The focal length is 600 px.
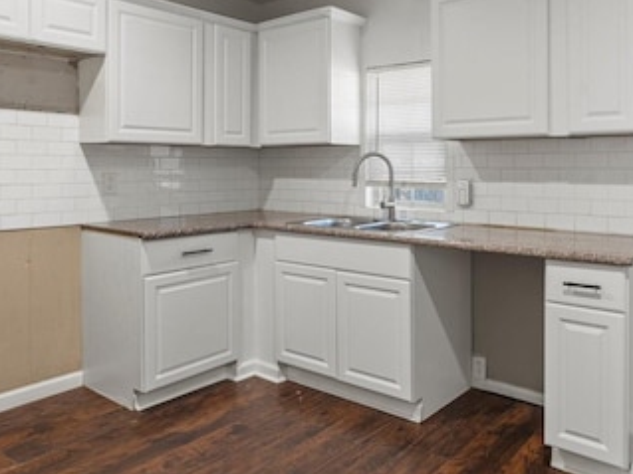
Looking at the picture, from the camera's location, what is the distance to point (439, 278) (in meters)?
3.15

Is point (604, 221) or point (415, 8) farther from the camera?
point (415, 8)

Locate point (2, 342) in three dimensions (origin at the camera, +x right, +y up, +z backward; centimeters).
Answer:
(-160, -52, -325)

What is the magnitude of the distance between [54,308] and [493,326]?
2.43 meters

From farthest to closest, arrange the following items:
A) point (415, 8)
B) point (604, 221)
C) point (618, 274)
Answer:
point (415, 8), point (604, 221), point (618, 274)

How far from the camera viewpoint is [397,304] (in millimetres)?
3004

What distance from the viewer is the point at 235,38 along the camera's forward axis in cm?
389

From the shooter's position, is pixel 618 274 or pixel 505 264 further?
pixel 505 264

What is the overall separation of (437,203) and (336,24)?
4.20ft

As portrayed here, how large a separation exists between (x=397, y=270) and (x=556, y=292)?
780 mm

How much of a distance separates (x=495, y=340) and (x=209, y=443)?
5.26 ft

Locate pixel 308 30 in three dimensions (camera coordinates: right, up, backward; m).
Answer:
(-0.05, 1.32, -3.72)

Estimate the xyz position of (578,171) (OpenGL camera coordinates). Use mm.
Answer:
(1345, 341, -3000)

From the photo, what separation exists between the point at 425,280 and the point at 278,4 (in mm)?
2517

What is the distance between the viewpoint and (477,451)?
109 inches

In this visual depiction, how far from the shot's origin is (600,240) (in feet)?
8.86

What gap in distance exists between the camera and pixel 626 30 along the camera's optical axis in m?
2.48

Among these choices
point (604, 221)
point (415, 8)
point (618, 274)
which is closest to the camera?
point (618, 274)

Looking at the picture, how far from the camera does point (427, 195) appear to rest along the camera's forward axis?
3667mm

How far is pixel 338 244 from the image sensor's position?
126 inches

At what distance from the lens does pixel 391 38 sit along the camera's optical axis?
369 centimetres

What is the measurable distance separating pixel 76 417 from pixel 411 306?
5.81 ft

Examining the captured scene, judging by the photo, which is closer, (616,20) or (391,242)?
(616,20)
